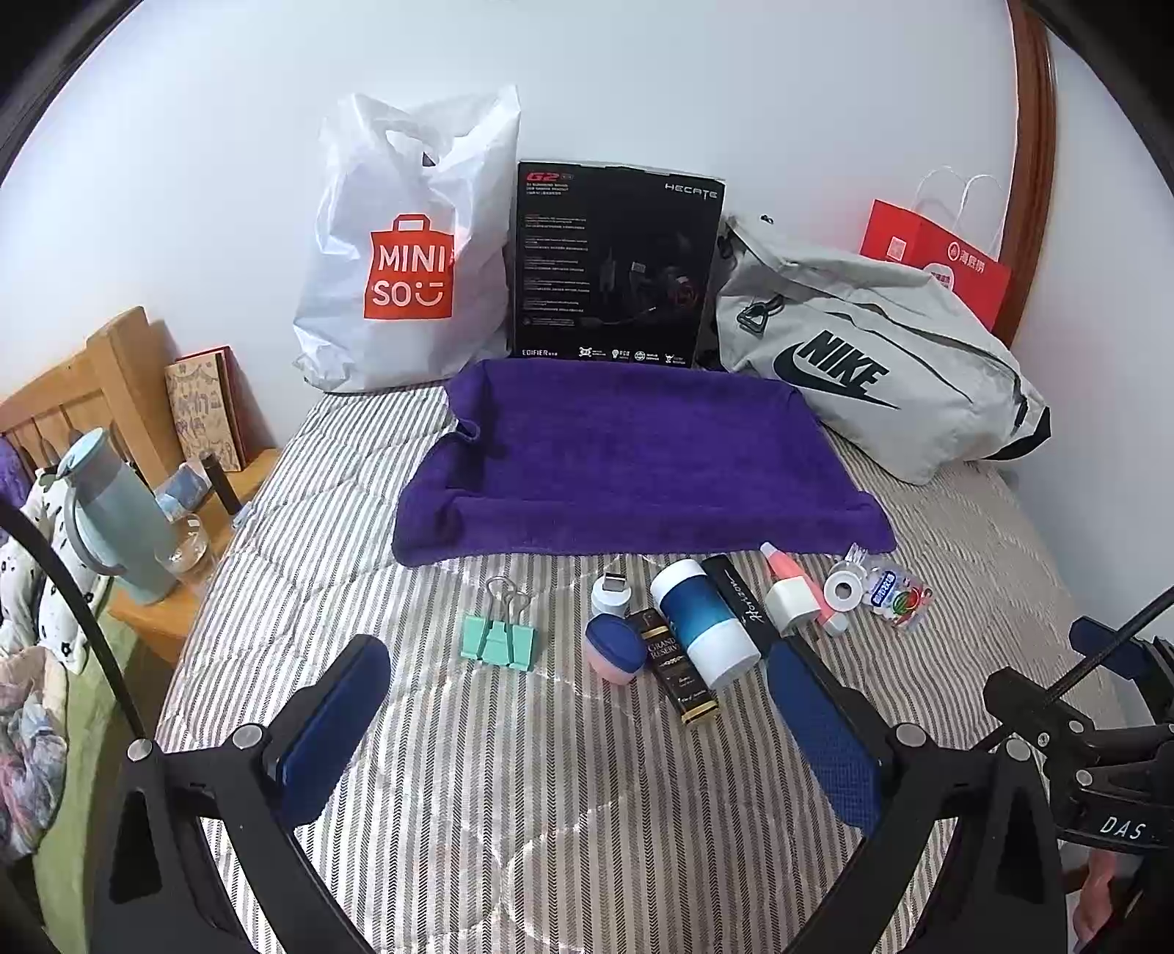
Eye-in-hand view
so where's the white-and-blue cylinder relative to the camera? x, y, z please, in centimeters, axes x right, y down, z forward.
(6.8, 6.3, 24.2)
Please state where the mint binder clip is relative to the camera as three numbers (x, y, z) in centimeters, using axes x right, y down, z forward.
(-4.7, 7.3, 25.2)
